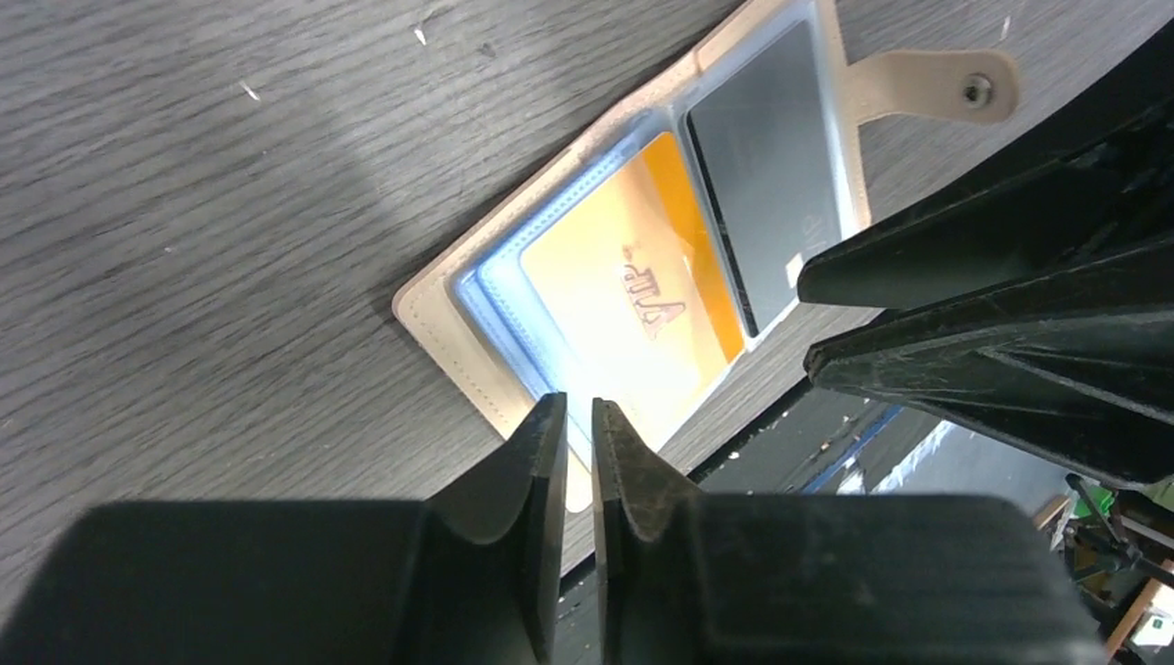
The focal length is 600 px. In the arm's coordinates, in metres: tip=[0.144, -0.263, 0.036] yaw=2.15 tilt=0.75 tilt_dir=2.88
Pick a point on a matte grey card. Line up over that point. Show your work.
Matte grey card: pixel (767, 166)
Spot straight below the gripper: (537, 381)
Error right in the picture ~ 0.082 m
Error up in the picture ~ 0.052 m
Picture right, in the arm's axes = (cos(yaw), sin(yaw)) = (cos(2.15), sin(2.15)) = (-0.547, 0.837)
Picture up, in the arm's axes = (-sin(yaw), cos(yaw)) = (-0.837, -0.547)
Move = error right * picture right + error up * picture up = 0.082 * (-0.547, 0.837) + 0.052 * (-0.837, -0.547) = (-0.088, 0.040) m
Goal = tip + move = (0.144, -0.263) + (-0.088, 0.040) = (0.056, -0.223) m
Distance to move = sqrt((-0.088)**2 + 0.040**2) = 0.097 m
Already lined up (within 0.02 m)? 0.097 >= 0.02, so no
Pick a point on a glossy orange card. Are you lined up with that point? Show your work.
Glossy orange card: pixel (629, 297)
Spot straight below the gripper: (537, 381)
Error right in the picture ~ 0.028 m
Error up in the picture ~ 0.020 m
Picture right, in the arm's axes = (cos(yaw), sin(yaw)) = (cos(2.15), sin(2.15)) = (-0.547, 0.837)
Picture up, in the arm's axes = (-sin(yaw), cos(yaw)) = (-0.837, -0.547)
Move = error right * picture right + error up * picture up = 0.028 * (-0.547, 0.837) + 0.020 * (-0.837, -0.547) = (-0.032, 0.012) m
Goal = tip + move = (0.144, -0.263) + (-0.032, 0.012) = (0.112, -0.251) m
Distance to move = sqrt((-0.032)**2 + 0.012**2) = 0.034 m
Lined up (within 0.02 m)? 0.034 >= 0.02, so no
